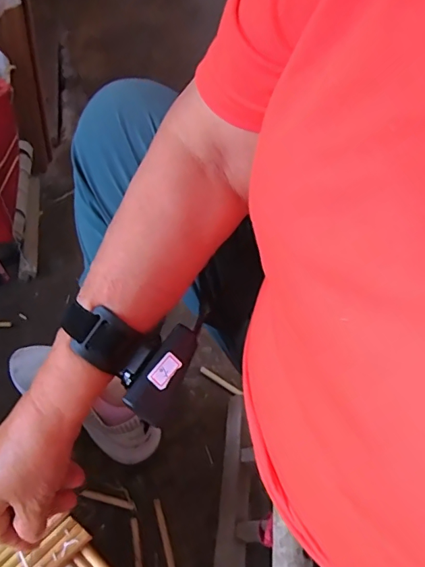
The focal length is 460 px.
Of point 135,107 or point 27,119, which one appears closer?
point 135,107

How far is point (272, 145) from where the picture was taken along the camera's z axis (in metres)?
0.220

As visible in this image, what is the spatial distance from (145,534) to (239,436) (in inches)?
7.10

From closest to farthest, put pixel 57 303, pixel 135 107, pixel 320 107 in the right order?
1. pixel 320 107
2. pixel 135 107
3. pixel 57 303

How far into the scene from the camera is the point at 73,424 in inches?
12.04

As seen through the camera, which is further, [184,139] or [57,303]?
[57,303]

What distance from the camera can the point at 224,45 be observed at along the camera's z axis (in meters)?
0.273

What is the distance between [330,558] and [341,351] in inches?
5.34

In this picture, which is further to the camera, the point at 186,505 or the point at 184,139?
the point at 186,505

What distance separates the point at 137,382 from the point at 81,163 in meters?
0.248

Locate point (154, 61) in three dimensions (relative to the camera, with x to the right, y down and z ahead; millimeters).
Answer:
(-236, -890, 1782)

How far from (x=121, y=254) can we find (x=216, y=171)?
0.088 metres

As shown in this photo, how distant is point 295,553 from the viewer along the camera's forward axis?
354 mm

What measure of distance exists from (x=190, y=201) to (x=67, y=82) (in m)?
1.298

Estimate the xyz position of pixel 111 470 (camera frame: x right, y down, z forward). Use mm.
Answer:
(-144, 261, 638)

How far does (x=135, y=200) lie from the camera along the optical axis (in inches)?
12.16

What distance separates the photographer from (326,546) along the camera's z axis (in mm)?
282

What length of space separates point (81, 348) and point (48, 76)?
4.368ft

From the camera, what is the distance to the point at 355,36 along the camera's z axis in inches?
7.42

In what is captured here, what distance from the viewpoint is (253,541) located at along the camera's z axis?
59.2 centimetres

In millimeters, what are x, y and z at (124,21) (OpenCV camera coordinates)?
(-335, -982, 1659)

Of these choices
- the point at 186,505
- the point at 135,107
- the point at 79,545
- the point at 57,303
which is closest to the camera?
the point at 79,545

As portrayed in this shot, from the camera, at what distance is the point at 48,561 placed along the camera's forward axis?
356 mm
